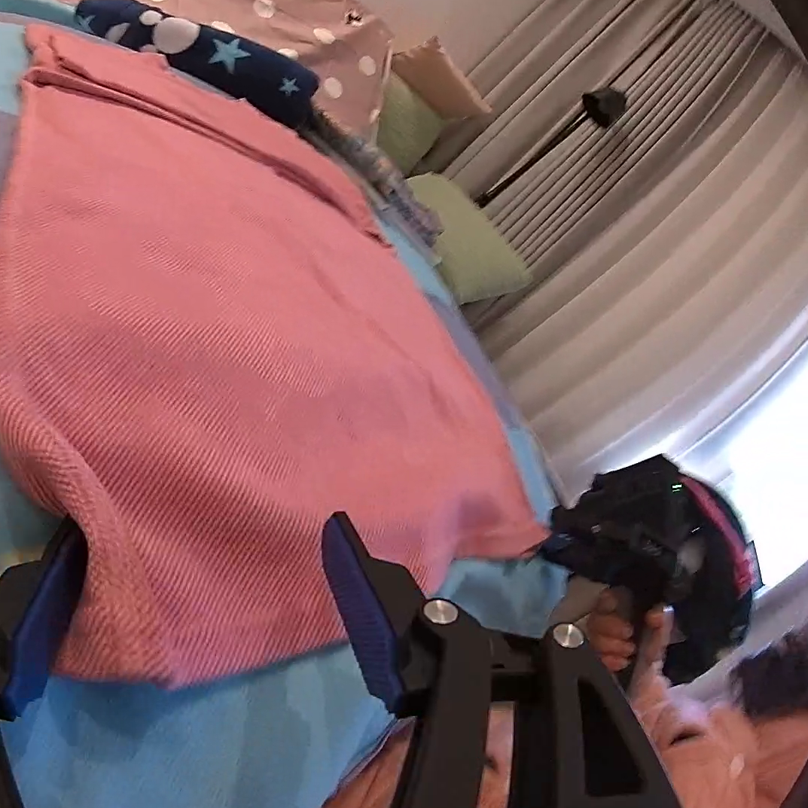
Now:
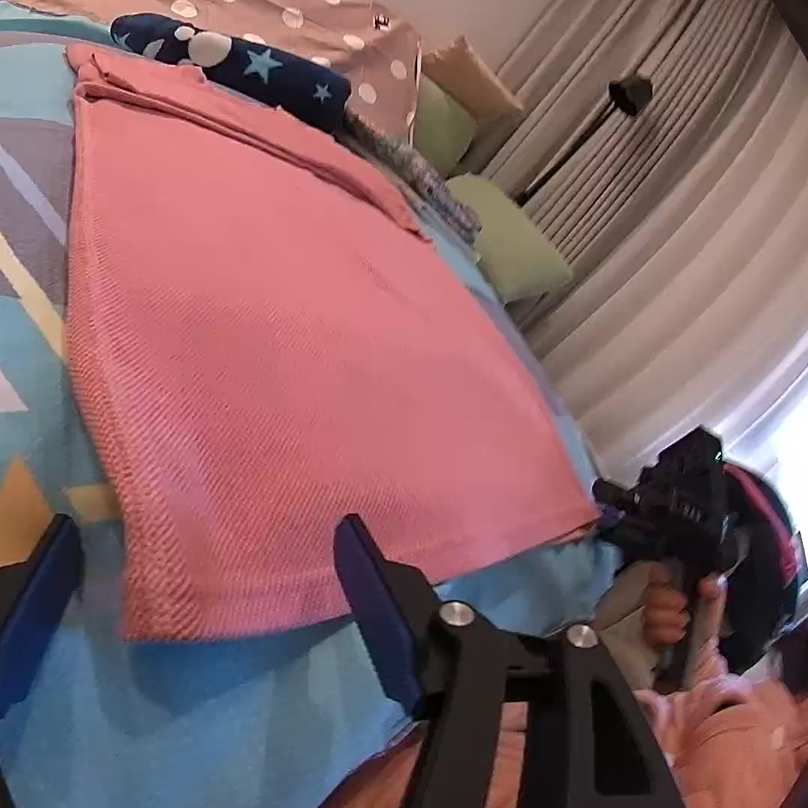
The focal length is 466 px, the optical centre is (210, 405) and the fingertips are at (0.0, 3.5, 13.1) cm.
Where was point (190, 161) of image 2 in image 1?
[140, 156]
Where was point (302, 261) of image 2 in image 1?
[257, 273]
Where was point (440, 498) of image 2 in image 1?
[390, 518]
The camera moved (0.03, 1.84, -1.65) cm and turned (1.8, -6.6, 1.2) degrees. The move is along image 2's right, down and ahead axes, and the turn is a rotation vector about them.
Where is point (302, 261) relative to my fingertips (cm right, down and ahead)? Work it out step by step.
Match in image 1: (257, 273)
Lens distortion: too large to triangulate
Estimated depth ≈ 23.5 cm
Right of the camera ≈ 4.9 cm
Down from the camera ≈ -7.6 cm
Offset = (right, down, depth) - fingertips = (4.9, -7.6, 23.5) - (0.0, 3.5, 13.1) = (4.9, -11.1, 10.4) cm
Would closing now pinch that exact spot? no
